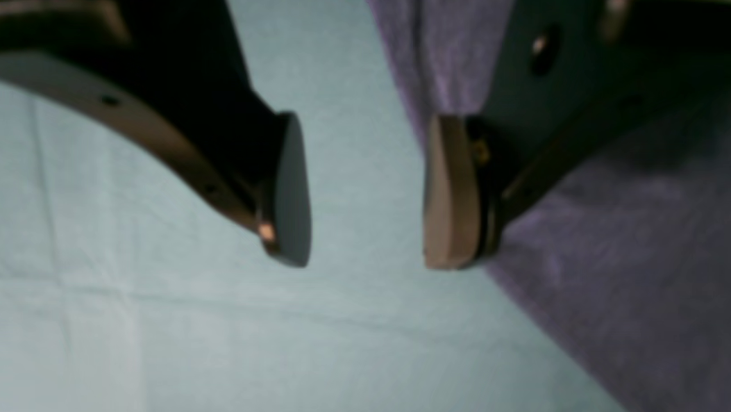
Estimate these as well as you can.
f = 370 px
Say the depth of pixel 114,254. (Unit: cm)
26.5 centimetres
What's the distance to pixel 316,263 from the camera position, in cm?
23.0 centimetres
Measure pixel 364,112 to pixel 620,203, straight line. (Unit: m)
0.137 metres
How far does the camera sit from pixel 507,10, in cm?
17.7 centimetres
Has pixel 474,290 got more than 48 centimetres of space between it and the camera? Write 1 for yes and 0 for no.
0
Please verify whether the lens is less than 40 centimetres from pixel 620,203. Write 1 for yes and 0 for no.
1
